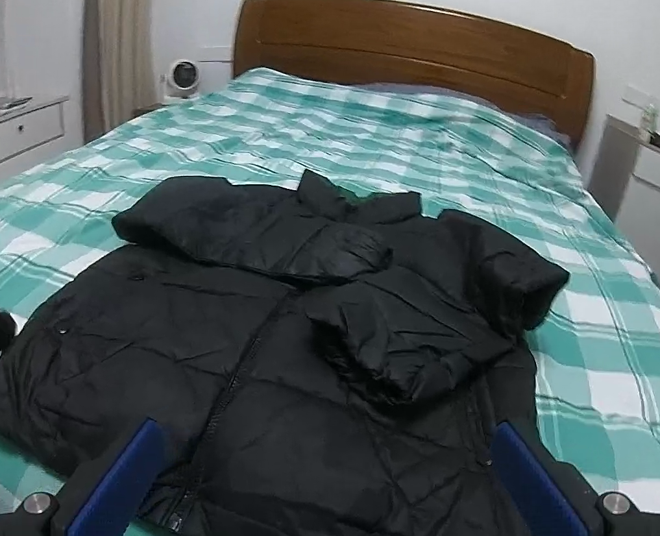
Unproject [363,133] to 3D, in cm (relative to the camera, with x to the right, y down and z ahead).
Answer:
(11.9, -47.9, 135.8)

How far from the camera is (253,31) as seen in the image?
73.24 inches

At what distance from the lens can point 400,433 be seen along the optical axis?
0.278 metres

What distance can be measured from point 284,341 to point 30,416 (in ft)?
0.804

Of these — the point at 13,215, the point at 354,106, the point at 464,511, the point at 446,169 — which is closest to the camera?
the point at 464,511

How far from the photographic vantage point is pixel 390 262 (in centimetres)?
49.2

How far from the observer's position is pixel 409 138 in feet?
4.526

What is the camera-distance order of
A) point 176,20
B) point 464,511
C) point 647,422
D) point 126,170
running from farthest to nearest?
point 176,20 > point 126,170 > point 647,422 > point 464,511

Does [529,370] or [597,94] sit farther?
[597,94]

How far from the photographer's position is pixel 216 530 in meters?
0.212

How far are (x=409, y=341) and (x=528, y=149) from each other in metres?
1.446

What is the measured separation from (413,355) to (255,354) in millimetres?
132

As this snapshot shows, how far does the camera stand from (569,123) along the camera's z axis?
64.49 inches

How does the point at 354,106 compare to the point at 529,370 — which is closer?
the point at 529,370

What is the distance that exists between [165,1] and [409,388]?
8.763 ft

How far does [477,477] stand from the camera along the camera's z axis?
0.248 metres

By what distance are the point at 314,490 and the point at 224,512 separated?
62 mm

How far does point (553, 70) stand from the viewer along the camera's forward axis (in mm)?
1559

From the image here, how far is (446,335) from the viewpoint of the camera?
1.134 feet

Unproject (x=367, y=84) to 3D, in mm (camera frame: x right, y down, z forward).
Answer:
(186, -916, 1828)

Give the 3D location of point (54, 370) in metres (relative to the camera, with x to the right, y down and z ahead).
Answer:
(-0.255, 0.090, 0.294)

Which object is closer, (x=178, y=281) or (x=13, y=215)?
(x=178, y=281)

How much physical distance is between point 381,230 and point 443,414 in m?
0.323
